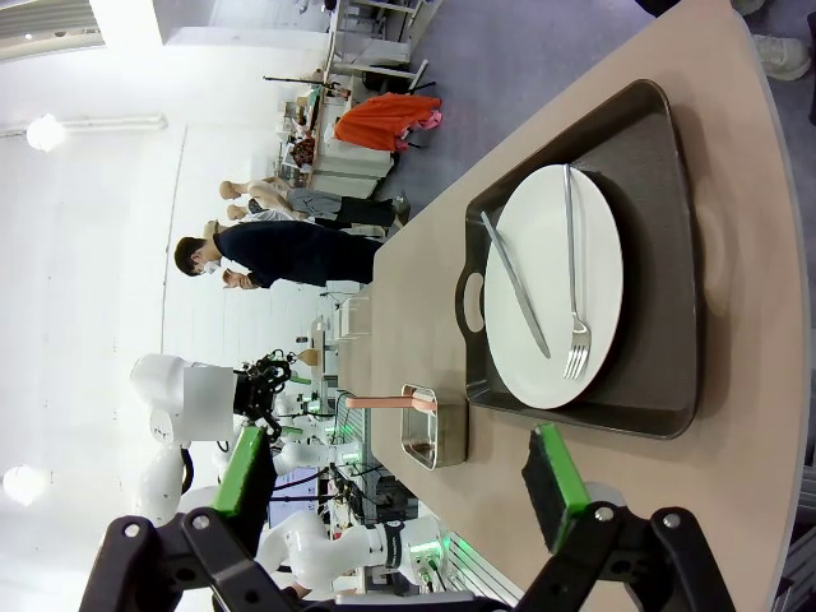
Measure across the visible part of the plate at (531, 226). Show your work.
True size ≈ 23.6 cm
Edges: (541, 408), (563, 186)
Size in the image = √((563 − 541)² + (408 − 186)²) = 223 px
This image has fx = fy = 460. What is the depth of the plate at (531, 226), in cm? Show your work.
Depth = focal length × true size / size in the image = 460 × 23.6 / 223 = 48.7 cm
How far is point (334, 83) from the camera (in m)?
3.615
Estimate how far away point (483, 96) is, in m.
2.567
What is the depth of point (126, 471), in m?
3.906
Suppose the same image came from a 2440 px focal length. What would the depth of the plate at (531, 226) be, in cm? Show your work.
Depth = focal length × true size / size in the image = 2440 × 23.6 / 223 = 258.2 cm
